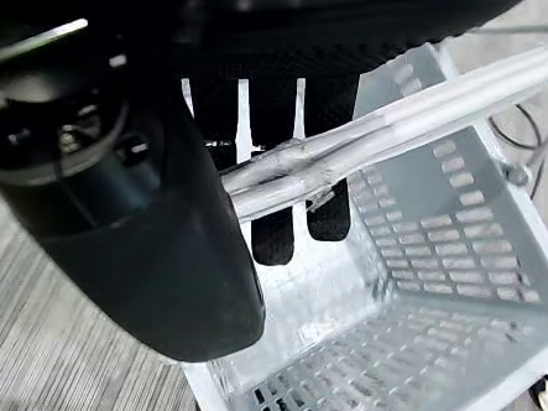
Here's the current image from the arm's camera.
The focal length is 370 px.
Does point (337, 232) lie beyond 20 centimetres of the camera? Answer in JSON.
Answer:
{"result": false}
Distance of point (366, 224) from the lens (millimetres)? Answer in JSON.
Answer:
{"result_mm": 497}
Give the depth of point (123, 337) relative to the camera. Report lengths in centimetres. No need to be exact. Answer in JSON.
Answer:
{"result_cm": 57}
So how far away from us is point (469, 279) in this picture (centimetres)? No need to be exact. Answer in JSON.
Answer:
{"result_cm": 37}
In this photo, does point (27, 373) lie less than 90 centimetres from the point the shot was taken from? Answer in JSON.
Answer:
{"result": true}
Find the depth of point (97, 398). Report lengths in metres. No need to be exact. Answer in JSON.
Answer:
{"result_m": 0.54}
